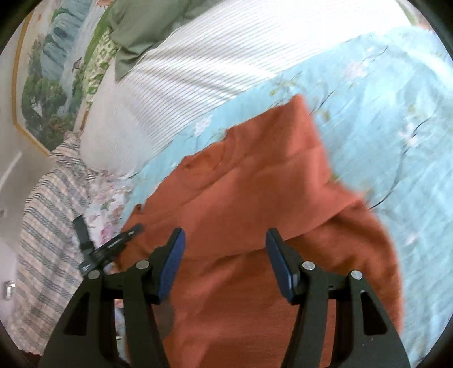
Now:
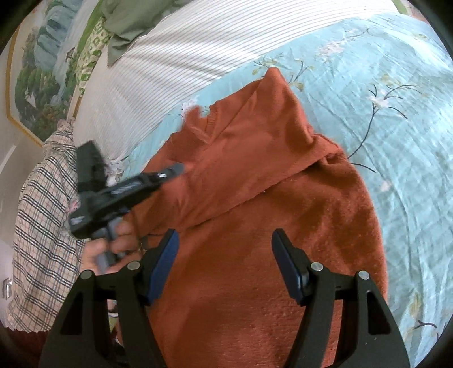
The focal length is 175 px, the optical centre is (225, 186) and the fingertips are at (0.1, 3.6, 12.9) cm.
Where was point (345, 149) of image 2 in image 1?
[375, 195]
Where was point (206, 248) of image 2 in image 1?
[226, 290]
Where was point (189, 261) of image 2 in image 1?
[207, 300]
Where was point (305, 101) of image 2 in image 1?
[332, 133]
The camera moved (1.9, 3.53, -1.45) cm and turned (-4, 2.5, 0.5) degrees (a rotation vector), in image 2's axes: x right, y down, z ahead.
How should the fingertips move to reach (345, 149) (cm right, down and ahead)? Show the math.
In image 1: (375, 195)
Lens distortion: too large to triangulate
Depth by eye ~ 14.0 cm
Right of the camera ~ 11.8 cm
Down from the camera ~ -3.7 cm
Offset = (right, down, depth) - fingertips = (11.8, -3.7, 14.0) - (0.1, 3.6, 12.9) = (11.7, -7.3, 1.1) cm
Between the fingers? no
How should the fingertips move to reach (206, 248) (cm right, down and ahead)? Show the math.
In image 1: (226, 290)
Lens distortion: too large to triangulate
Depth by eye ~ 21.3 cm
Right of the camera ~ -2.4 cm
Down from the camera ~ 7.9 cm
Offset = (right, down, depth) - fingertips = (-2.4, 7.9, 21.3) - (0.1, 3.6, 12.9) = (-2.5, 4.3, 8.4) cm
Between the fingers? no
